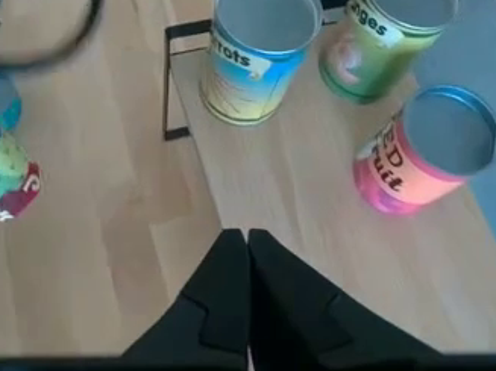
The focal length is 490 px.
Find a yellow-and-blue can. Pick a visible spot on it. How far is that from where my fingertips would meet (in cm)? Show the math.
Where the fingertips would meet: pixel (244, 258), depth: about 10.9 cm
Yellow-and-blue can: pixel (254, 47), depth: about 29.6 cm
Forward = object depth - fingertip depth = 29.6 - 10.9 = 18.7 cm
Right of the fingertips: about 2.4 cm
Down from the fingertips: about -9.5 cm
Straight-line distance = sqrt(forward^2 + right^2 + down^2) = sqrt(18.7^2 + 2.4^2 + (-9.5)^2) = 21.1 cm
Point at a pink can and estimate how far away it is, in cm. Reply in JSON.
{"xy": [426, 153], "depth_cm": 29.6}
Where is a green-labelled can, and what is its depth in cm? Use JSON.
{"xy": [387, 24], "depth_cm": 31.7}
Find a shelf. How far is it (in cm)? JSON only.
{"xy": [343, 176], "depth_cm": 37.4}
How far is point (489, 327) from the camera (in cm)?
33.9
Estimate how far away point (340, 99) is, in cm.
40.0
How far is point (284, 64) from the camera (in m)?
0.309
